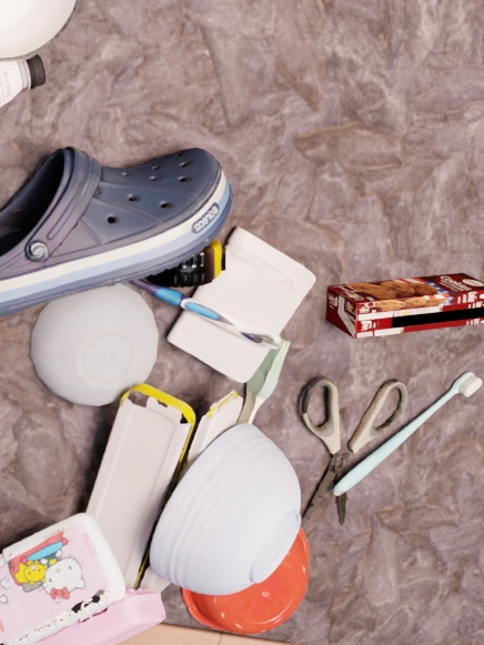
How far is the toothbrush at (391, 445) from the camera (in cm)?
95.9
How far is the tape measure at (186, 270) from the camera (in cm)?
80.2
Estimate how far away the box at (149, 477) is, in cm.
86.3
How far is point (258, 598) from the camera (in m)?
0.915
